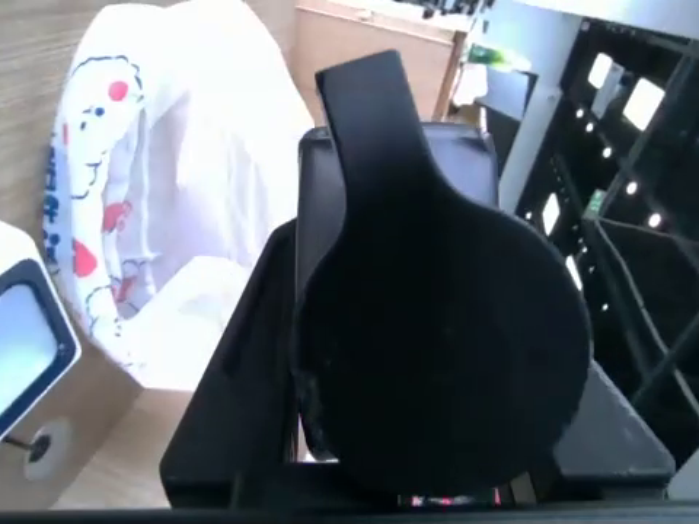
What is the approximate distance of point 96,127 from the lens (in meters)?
0.293

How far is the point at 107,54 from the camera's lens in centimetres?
30.0

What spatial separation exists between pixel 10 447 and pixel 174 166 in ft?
0.954

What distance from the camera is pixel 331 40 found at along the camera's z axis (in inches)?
29.90

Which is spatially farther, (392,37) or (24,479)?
(392,37)

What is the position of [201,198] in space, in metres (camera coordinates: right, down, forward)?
(-0.161, -0.069, 0.513)

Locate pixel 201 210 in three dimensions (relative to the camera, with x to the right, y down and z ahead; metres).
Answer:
(-0.163, -0.057, 0.519)

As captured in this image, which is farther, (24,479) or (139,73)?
(24,479)

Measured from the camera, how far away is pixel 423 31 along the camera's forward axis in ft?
2.401

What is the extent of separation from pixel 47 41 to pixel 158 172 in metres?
0.182

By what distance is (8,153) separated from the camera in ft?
0.961

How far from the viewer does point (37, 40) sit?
0.938ft

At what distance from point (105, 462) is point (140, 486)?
0.050 m

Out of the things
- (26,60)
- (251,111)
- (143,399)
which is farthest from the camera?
(143,399)

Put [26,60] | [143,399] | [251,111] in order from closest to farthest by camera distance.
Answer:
[26,60] → [251,111] → [143,399]

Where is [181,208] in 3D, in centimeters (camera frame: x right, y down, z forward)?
(-18.4, -5.8, 51.3)

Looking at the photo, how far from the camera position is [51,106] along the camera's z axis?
31.4 cm

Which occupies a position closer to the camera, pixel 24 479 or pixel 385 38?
pixel 24 479

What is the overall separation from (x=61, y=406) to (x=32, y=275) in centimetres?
23.2

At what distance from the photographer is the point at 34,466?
422mm

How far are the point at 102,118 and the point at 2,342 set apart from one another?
0.145 m

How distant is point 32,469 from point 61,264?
223 millimetres

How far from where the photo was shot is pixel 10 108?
0.283 m
